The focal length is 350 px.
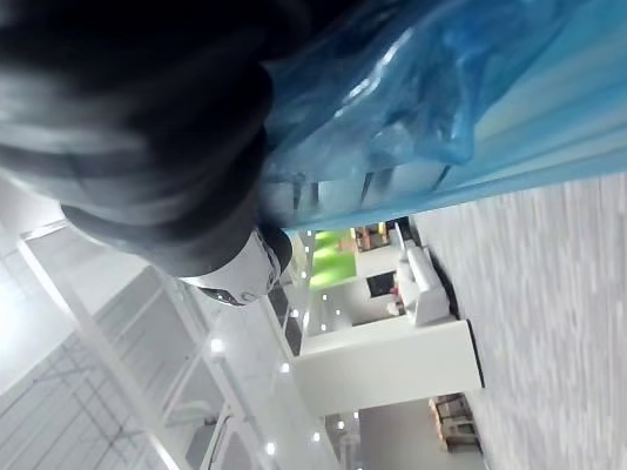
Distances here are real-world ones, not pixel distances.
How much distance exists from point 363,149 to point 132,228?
0.170 feet

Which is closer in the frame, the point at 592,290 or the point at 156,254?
the point at 156,254

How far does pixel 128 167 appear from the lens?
5.6cm

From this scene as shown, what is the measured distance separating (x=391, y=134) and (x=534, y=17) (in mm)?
37

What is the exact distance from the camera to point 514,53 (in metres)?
0.073

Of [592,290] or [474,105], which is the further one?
[592,290]

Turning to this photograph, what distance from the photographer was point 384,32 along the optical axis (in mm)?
68

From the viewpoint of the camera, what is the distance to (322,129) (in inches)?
3.07

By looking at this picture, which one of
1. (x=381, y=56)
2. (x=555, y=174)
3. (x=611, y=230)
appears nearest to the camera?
(x=381, y=56)

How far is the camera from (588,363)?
1.812 m

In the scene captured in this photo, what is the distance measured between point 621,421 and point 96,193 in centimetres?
229.4

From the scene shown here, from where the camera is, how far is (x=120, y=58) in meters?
0.049

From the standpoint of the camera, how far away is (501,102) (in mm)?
75

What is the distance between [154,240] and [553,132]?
3.70 inches

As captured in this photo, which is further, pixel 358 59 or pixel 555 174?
pixel 555 174

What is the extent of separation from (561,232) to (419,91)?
202.3 cm

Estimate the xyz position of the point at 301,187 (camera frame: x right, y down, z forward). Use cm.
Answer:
(-0.3, -1.2, 8.8)

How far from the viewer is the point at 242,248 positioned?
88 millimetres

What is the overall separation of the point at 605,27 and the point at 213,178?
9.0cm

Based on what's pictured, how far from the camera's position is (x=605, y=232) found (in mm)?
1400

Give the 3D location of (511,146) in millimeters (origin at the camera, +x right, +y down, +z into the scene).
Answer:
(44, -20, 81)

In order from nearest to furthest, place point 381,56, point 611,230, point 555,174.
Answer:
point 381,56, point 555,174, point 611,230

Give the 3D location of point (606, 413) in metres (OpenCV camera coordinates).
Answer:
(1.431, 0.872, 1.765)
